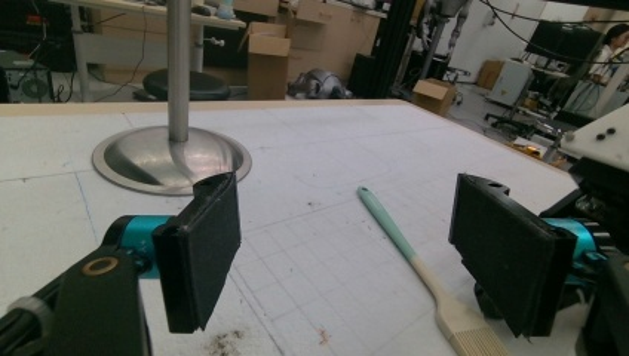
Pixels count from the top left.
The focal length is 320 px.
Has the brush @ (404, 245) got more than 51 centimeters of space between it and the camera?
nope
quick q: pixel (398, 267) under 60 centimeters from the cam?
yep
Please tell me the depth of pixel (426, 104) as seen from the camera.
292.7 centimeters
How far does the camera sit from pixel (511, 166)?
52.7 centimeters
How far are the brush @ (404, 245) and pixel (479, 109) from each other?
439.4 centimeters
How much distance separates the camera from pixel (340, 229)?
28.4 centimeters
